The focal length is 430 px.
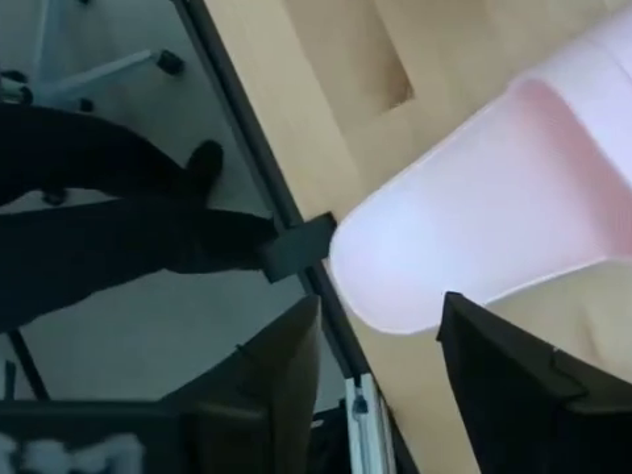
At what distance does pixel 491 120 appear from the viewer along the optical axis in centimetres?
19.5

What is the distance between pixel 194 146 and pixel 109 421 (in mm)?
1184

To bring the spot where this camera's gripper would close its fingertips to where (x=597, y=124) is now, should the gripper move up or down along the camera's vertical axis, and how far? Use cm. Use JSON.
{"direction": "up", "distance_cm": 5.9}

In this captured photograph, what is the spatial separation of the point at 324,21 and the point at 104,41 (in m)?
1.21

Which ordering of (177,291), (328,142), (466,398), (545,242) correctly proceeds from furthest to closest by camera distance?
(177,291)
(328,142)
(545,242)
(466,398)

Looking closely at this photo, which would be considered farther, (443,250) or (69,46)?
(69,46)

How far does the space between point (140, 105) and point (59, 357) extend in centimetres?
87.8

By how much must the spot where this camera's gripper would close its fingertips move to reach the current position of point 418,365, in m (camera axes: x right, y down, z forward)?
(0.045, 0.057, 0.142)

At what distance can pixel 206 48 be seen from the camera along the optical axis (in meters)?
0.27

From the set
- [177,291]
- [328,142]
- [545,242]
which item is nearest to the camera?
[545,242]

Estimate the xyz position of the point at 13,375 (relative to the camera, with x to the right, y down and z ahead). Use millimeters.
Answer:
(-1053, 485, 1531)

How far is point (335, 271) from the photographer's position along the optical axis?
22.1 centimetres

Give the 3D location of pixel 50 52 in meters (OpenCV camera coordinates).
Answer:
(-0.762, -0.533, 1.262)

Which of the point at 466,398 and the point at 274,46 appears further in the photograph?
the point at 274,46

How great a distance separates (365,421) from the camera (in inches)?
10.03

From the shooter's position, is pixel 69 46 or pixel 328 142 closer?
pixel 328 142

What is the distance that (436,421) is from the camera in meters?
0.25

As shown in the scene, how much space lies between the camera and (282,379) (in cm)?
6.5

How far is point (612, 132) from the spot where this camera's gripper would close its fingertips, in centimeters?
11.1

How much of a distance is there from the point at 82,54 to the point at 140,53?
22.2 centimetres

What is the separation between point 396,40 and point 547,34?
0.238 feet

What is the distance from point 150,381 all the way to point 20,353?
21.88 inches

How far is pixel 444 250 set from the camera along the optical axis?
0.21m

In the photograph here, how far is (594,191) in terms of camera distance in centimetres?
16.9

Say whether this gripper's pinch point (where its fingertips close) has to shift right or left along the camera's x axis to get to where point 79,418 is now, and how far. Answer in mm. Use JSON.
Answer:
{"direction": "left", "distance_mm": 36}

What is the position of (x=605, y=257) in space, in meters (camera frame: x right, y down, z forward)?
(0.126, 0.009, 0.179)

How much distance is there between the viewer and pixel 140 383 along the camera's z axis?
1.33 meters
